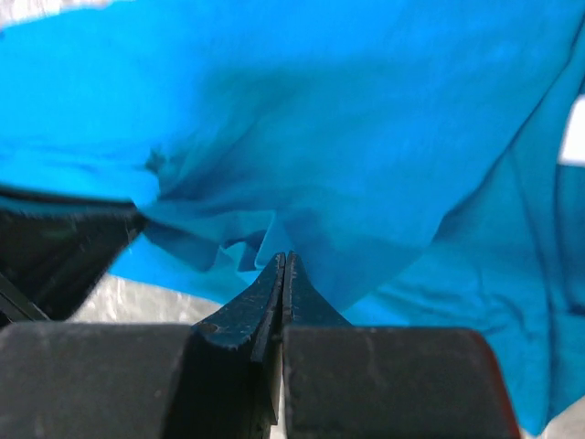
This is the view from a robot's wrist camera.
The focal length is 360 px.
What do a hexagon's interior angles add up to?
720 degrees
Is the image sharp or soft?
Soft, slightly blurry
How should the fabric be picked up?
Pinch a raised fold
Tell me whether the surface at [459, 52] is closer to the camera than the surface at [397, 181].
Yes.
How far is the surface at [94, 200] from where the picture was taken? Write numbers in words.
Twenty-one centimetres.
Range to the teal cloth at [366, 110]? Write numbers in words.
Nineteen centimetres.
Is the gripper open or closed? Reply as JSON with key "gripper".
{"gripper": "closed"}
